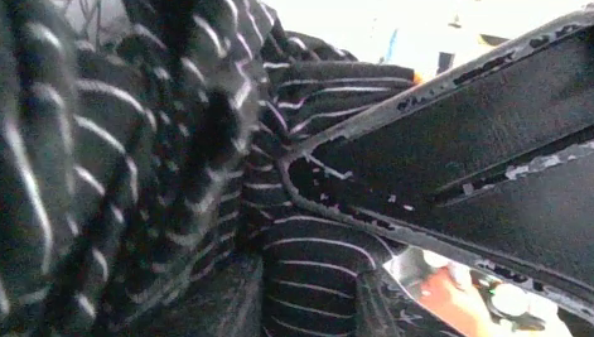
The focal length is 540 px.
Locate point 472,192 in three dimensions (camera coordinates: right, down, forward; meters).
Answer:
(0.038, 0.005, 0.116)

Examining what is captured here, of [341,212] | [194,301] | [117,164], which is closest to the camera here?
[117,164]

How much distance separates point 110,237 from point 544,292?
0.285 feet

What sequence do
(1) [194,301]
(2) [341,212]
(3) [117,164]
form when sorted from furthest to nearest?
1. (2) [341,212]
2. (1) [194,301]
3. (3) [117,164]

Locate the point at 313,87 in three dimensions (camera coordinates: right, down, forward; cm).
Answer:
(0.4, -1.8, 12.1)

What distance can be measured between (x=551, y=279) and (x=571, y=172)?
2.3 centimetres

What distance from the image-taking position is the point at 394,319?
9.1 centimetres

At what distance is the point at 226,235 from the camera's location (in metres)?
0.12

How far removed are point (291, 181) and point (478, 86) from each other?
0.148 feet

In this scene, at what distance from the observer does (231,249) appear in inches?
4.74

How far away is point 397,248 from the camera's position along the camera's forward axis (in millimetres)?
128

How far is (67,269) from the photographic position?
68mm

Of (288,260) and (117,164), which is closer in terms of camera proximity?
(117,164)

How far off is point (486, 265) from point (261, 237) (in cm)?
5.1

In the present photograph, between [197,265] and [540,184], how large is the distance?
7.3 cm

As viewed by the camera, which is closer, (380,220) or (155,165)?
(155,165)

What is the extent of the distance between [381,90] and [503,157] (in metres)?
0.03

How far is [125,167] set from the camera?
0.07 meters

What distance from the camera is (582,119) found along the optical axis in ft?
0.35

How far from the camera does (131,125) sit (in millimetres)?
74

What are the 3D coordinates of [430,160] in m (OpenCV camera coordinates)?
(0.029, -0.002, 0.118)

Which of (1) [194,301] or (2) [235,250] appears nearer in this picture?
(1) [194,301]

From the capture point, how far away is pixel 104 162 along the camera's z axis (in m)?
0.07
